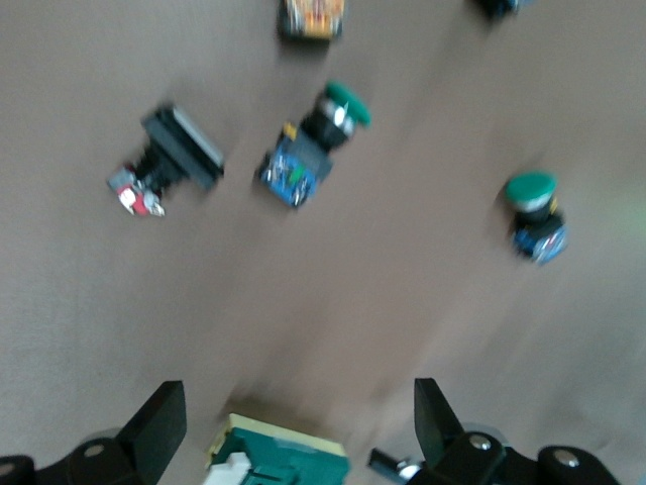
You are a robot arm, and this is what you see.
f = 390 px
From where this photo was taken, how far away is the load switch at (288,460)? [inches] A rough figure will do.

12 inches

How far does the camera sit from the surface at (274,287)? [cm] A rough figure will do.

30 centimetres

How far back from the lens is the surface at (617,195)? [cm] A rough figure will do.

39 centimetres

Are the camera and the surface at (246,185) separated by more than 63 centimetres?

nope

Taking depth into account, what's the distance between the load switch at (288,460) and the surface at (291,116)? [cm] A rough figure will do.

26 centimetres

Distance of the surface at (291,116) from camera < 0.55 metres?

yep

